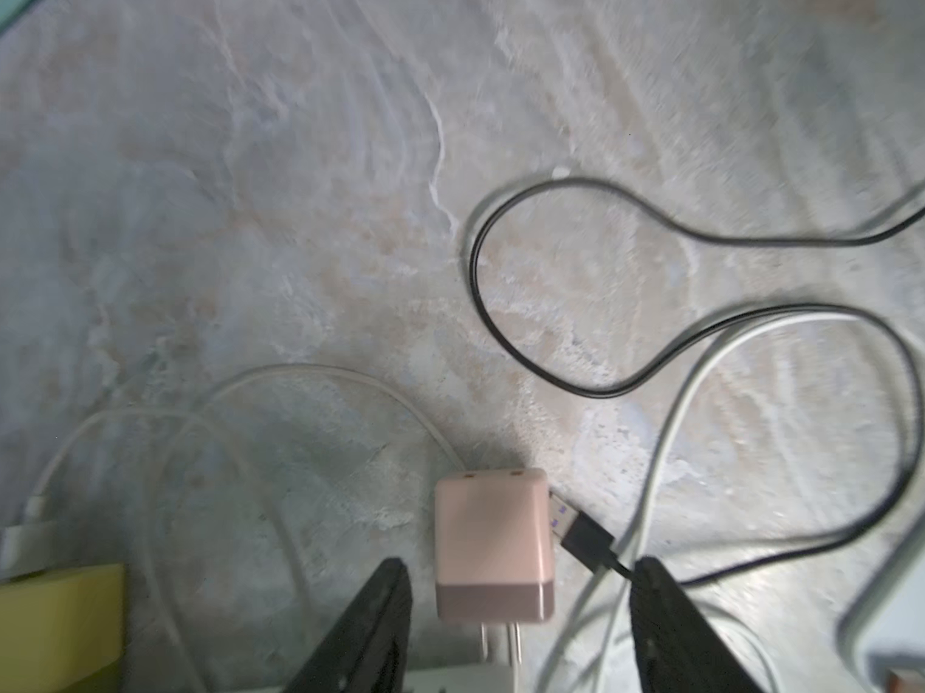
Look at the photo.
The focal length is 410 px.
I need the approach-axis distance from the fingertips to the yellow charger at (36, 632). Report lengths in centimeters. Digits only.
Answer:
1.9
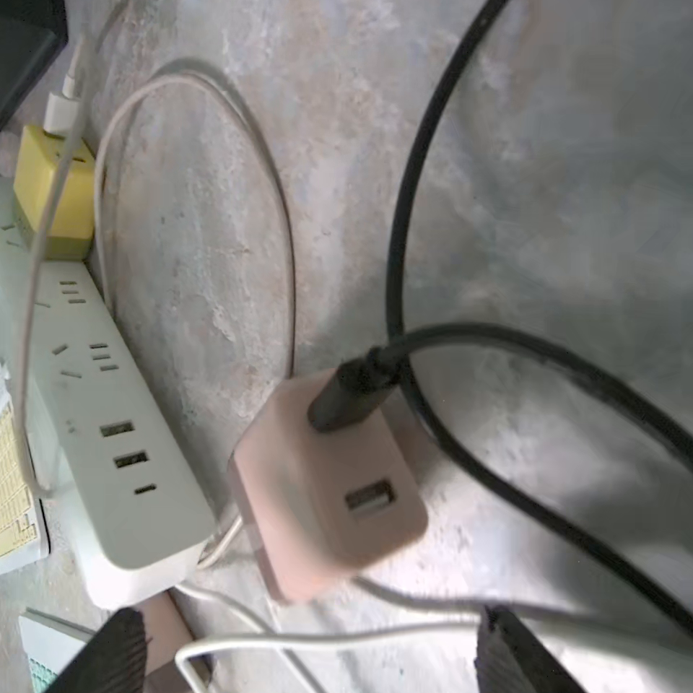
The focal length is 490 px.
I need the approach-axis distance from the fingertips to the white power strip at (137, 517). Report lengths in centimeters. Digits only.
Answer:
6.2
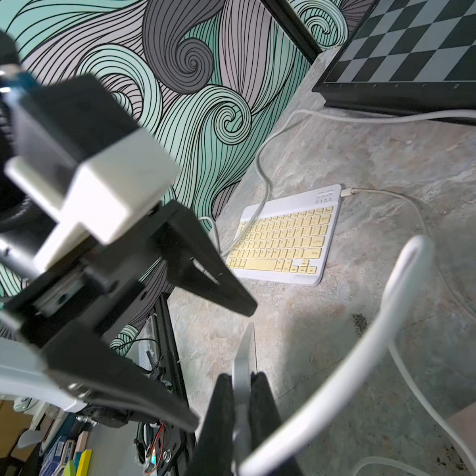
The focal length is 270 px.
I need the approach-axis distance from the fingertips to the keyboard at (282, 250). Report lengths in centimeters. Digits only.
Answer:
31.3
